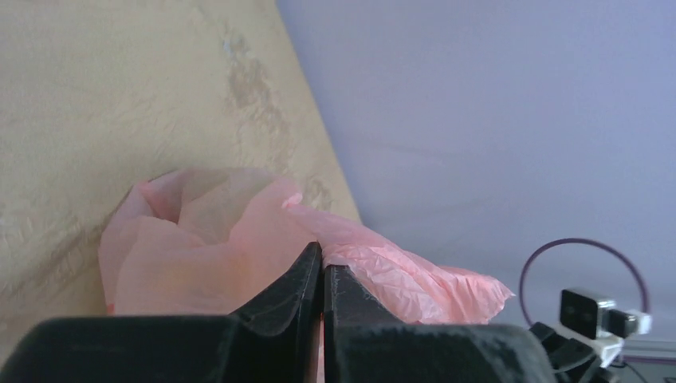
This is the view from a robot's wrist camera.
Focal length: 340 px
1. Which one is more distant from the lens: the spot at <18, 123> or the spot at <469, 344>?
the spot at <18, 123>
2. How far from the camera would you say the spot at <279, 288> is?
9.3 cm
3. What's the 3D distance the spot at <447, 175> to the spot at <599, 147>?
22.5 cm
4. Work out how far the spot at <621, 42> is from the camera's viewpoint.
43.3 cm
5. How much distance separates the camera from the spot at <9, 204>?
19.7 cm
6. How much distance separates the camera from the spot at <599, 147>?
50.9 cm
7. Quick sanity check: the spot at <447, 175> more than 100 cm out from the camera? True or false?
false
